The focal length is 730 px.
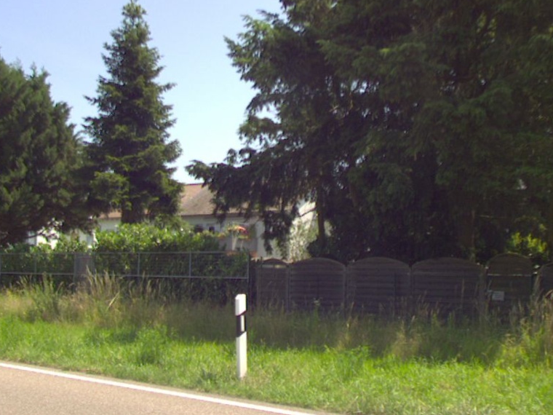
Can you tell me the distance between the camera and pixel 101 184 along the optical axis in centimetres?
2853

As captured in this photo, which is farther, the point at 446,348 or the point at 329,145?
the point at 329,145

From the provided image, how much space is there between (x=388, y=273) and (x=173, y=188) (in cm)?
1392

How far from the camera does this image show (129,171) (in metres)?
29.9

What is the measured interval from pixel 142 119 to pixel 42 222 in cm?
744

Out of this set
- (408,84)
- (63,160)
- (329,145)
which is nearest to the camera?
(408,84)

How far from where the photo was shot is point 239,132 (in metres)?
22.9

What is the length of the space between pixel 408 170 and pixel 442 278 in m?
4.21

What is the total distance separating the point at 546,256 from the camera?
17.9m

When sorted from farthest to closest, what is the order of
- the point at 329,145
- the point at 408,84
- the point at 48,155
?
1. the point at 48,155
2. the point at 329,145
3. the point at 408,84

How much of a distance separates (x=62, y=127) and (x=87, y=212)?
13.2ft

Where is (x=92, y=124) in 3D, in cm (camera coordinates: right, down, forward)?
(-800, -346, 3093)

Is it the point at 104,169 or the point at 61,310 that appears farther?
the point at 104,169

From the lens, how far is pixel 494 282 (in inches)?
684

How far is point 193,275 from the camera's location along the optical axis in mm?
22714

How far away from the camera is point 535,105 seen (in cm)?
1544

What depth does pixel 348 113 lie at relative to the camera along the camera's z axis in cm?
1984

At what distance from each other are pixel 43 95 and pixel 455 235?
19301 millimetres

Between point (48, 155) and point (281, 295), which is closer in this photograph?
point (281, 295)

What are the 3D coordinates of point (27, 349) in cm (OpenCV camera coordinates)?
(-407, 224, 1145)

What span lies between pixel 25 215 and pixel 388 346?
22.6m

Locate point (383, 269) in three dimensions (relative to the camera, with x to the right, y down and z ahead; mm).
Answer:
(2750, 1562, 19137)

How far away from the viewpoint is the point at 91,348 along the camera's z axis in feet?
36.0
